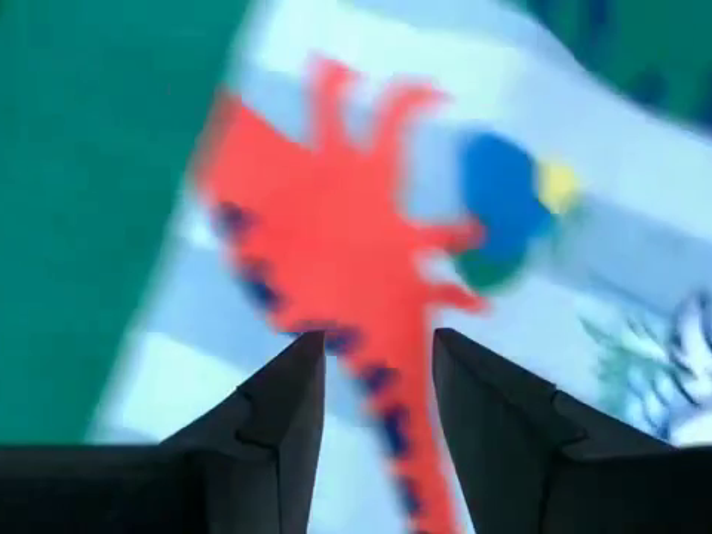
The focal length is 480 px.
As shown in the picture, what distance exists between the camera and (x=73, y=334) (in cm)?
20.3

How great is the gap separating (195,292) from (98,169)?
71 millimetres

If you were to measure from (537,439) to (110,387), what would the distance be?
0.625 ft

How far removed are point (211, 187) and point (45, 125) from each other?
8.2 cm

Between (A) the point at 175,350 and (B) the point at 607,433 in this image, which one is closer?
(B) the point at 607,433

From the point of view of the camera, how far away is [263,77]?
0.22 meters

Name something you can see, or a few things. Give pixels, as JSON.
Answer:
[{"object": "red motif", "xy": [352, 223]}]

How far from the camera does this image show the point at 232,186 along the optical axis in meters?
0.21

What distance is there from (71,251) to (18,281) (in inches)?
1.05

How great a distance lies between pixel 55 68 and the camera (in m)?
0.21

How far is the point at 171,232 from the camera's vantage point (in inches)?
8.21

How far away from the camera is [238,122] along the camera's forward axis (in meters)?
0.21

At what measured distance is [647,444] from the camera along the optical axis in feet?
0.20

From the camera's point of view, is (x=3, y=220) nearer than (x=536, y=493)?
No

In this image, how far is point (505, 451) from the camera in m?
0.07

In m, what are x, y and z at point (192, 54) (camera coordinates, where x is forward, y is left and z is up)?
(0.218, 0.075, 0.098)

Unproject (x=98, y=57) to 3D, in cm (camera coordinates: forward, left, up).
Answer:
(21.6, 11.8, 9.6)

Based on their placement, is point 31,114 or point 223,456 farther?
point 31,114
